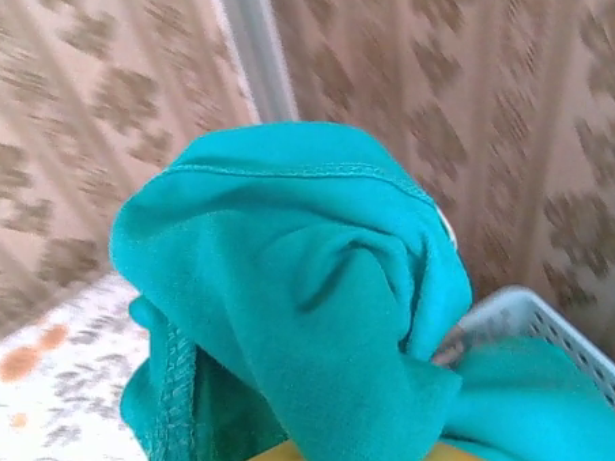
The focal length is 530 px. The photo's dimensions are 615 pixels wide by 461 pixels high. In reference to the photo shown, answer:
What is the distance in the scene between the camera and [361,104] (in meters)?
0.496

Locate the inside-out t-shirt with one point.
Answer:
[306,290]

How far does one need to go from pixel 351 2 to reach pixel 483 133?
0.494 feet

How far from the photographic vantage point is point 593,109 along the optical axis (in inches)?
11.04

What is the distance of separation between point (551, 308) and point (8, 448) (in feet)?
1.635

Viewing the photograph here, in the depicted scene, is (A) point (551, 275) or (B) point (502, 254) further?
(B) point (502, 254)

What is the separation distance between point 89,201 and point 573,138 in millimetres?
486

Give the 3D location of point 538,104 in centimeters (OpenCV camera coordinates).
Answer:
(14.0, -7.7, 31.3)

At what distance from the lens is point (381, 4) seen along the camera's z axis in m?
0.390

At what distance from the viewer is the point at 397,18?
383 mm

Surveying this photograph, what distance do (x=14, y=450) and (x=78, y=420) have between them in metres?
0.059

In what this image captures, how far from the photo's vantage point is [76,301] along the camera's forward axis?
602 millimetres

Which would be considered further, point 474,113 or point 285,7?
point 285,7

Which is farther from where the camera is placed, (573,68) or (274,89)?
(274,89)

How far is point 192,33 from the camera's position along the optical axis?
0.557m

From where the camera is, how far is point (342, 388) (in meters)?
0.072

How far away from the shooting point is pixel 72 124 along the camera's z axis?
0.537 m

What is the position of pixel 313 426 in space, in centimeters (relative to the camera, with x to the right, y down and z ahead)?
(0.1, 2.6, 7.0)
